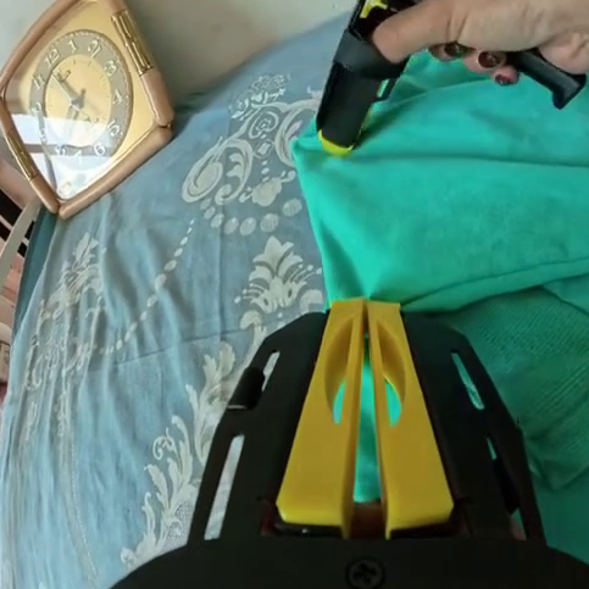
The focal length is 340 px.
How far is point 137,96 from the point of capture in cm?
60.7

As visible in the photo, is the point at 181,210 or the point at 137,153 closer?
the point at 181,210

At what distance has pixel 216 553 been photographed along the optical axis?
5.0 cm

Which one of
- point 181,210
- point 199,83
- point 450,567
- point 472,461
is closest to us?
point 450,567

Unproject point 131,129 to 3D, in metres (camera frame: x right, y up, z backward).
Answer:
(-0.353, 0.340, -0.646)

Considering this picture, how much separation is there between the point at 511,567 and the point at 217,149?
554 mm

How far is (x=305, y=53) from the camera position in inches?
21.30

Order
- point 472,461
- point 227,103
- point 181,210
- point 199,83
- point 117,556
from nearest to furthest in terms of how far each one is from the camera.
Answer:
point 472,461
point 117,556
point 181,210
point 227,103
point 199,83

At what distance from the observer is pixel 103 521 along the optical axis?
0.288 meters

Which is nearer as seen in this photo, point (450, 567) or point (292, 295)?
point (450, 567)

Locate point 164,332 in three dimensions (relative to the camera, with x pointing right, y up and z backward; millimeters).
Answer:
(-140, -38, -356)

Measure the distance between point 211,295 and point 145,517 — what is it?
22.0cm

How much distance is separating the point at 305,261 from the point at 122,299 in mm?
281

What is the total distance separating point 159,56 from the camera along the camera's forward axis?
66.0 centimetres

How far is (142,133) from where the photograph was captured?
2.097 feet

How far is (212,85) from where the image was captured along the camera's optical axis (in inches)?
26.91

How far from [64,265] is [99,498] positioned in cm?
52.7

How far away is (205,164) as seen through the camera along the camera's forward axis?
1.621 feet

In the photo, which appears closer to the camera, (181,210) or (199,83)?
(181,210)

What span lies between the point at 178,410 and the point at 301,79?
1.595ft

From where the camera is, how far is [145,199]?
1.812 ft

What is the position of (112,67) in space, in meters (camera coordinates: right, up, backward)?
(-0.392, 0.458, -0.577)

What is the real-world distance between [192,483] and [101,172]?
2.363ft
